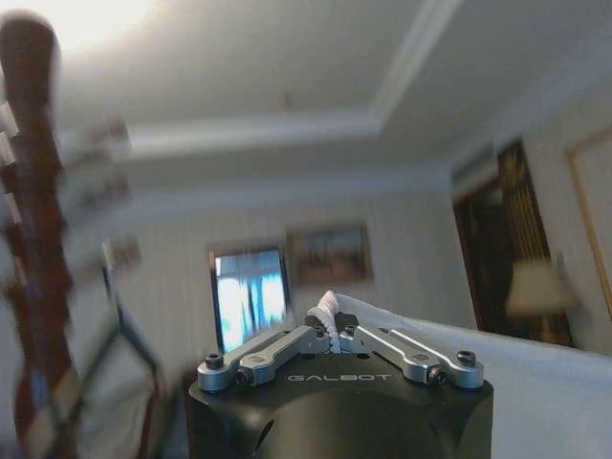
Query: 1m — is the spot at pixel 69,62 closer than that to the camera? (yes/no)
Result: no
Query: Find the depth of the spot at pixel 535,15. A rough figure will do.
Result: Maybe 1.9m.
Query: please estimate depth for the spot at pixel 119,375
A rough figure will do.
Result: I'd say 3.3m.
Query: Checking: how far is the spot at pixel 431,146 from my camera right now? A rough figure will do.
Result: 3.5m or so.
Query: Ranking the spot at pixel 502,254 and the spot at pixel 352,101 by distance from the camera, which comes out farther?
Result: The spot at pixel 502,254.
